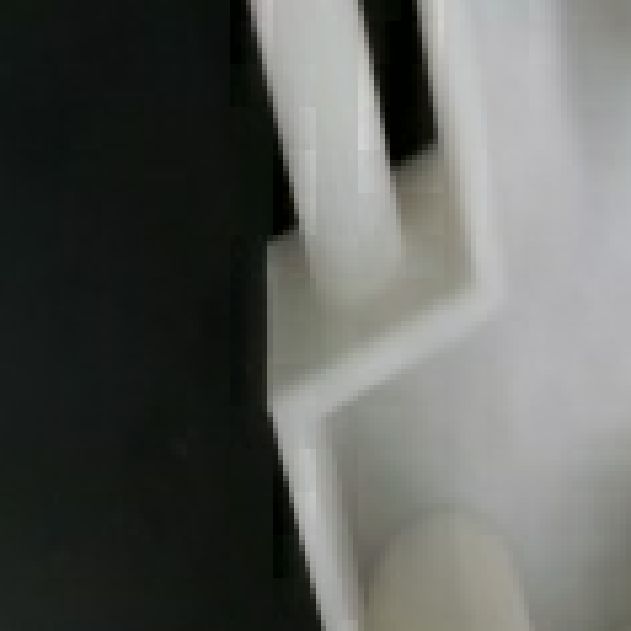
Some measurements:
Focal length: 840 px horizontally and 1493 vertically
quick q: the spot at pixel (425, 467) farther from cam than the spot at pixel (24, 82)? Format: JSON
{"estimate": true}
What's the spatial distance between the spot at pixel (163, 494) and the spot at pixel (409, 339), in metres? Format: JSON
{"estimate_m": 0.057}
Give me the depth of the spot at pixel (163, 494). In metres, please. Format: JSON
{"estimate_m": 0.158}
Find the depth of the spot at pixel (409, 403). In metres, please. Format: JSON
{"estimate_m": 0.154}
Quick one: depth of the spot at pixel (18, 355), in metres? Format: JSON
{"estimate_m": 0.149}
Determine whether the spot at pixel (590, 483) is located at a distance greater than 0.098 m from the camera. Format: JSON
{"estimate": true}
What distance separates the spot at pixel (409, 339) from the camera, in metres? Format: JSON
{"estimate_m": 0.125}
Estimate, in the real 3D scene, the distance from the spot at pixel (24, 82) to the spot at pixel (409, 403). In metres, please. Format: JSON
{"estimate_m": 0.072}
